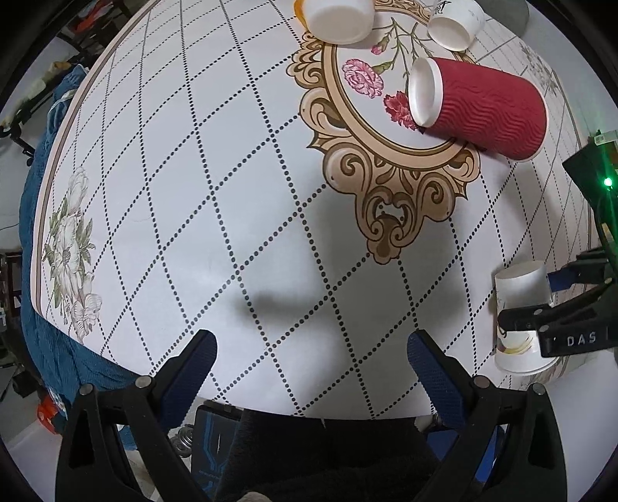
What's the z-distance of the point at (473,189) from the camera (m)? ~0.171 m
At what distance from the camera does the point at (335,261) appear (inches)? ~6.7 in
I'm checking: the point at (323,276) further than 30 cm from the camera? No
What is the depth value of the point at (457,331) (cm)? ~17.8 cm
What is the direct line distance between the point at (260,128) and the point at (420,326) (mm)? ~205 mm
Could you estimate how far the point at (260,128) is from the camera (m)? ~0.163 m
